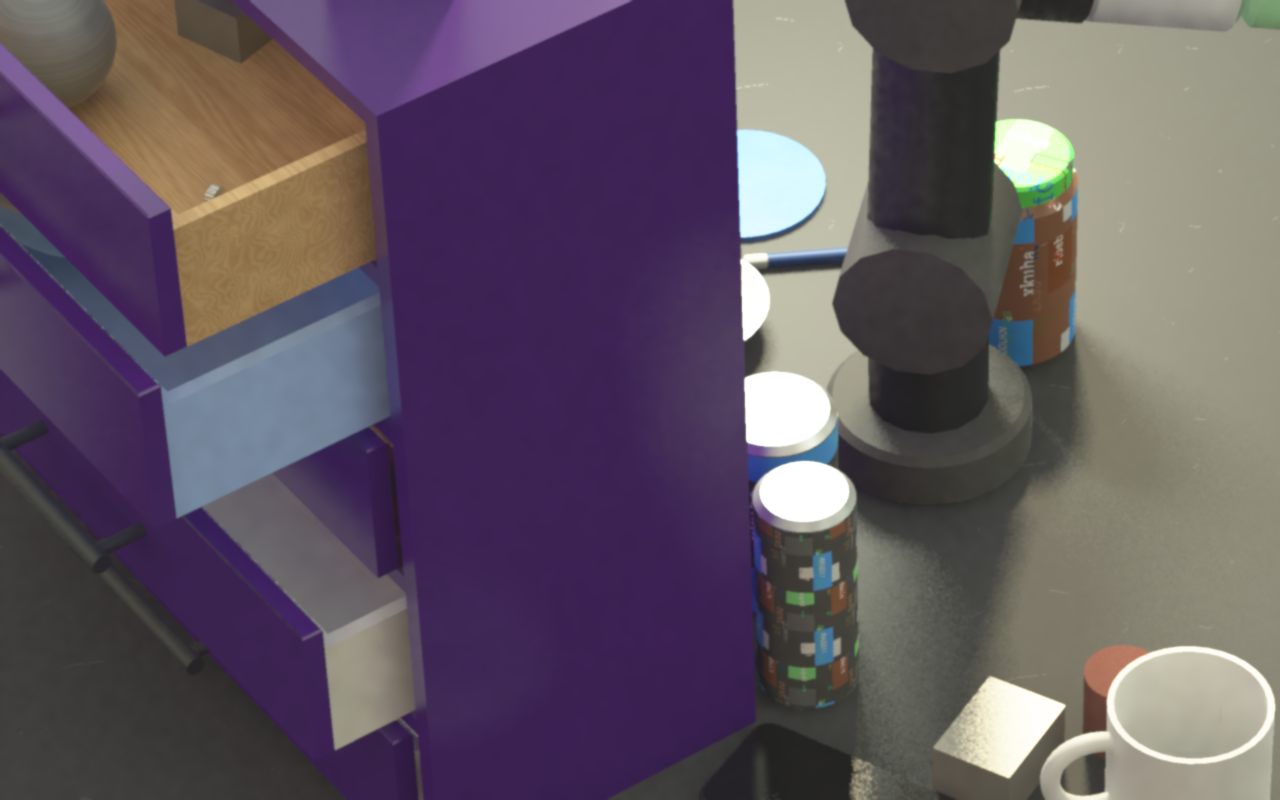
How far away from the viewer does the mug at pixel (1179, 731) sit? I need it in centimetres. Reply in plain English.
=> Somewhere near 294 centimeters.
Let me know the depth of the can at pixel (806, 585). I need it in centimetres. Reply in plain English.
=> Estimated at 293 centimeters.
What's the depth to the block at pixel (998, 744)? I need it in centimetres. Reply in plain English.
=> 292 centimeters from the camera.
